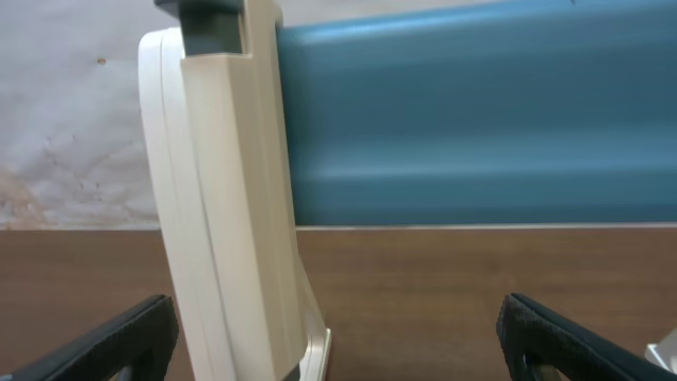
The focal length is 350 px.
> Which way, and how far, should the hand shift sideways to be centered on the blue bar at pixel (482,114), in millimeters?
51 mm right
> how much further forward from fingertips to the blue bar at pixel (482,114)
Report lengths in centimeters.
5 cm
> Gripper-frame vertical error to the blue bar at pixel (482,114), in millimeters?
40 mm up
